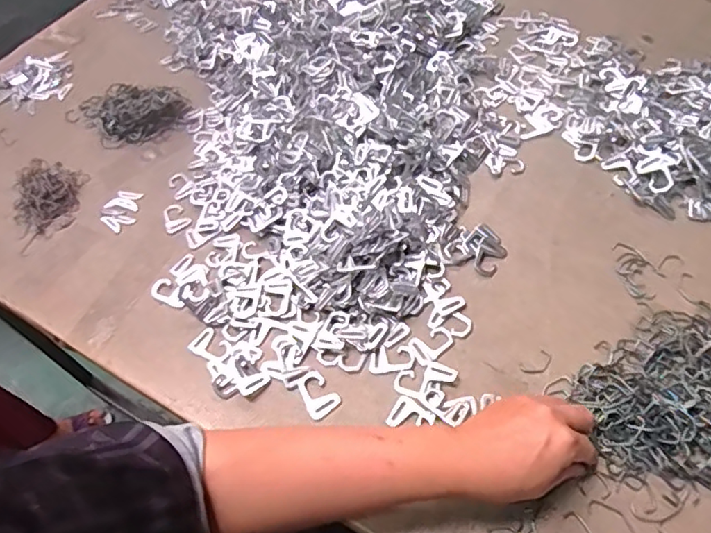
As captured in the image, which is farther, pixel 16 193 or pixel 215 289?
pixel 16 193

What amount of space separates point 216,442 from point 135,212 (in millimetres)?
393

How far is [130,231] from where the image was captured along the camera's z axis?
654mm

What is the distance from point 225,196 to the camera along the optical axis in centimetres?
65.5

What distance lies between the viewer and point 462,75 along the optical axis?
0.756 metres

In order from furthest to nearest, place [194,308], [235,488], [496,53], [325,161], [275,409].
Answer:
1. [496,53]
2. [325,161]
3. [194,308]
4. [275,409]
5. [235,488]

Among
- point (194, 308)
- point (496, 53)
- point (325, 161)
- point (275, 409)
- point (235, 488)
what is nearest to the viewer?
point (235, 488)

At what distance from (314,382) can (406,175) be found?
25.3 cm

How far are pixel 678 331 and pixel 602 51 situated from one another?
0.461 metres

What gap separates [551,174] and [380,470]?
426 mm

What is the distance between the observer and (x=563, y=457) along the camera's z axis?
15.05 inches

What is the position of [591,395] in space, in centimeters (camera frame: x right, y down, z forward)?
(20.4, 11.2, 46.7)

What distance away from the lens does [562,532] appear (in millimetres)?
424

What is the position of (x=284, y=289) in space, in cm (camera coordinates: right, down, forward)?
(-7.6, 2.4, 57.5)

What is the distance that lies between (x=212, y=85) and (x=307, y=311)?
432 mm

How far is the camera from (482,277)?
1.863 feet

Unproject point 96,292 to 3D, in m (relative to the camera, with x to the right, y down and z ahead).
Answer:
(-0.289, 0.029, 0.602)

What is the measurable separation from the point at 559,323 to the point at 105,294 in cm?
48.1

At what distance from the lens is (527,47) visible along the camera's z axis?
80.1cm

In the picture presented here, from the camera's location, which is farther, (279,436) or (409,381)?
(409,381)

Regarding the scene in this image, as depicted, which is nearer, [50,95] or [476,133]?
[476,133]

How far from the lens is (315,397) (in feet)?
1.649

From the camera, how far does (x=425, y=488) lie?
0.384m
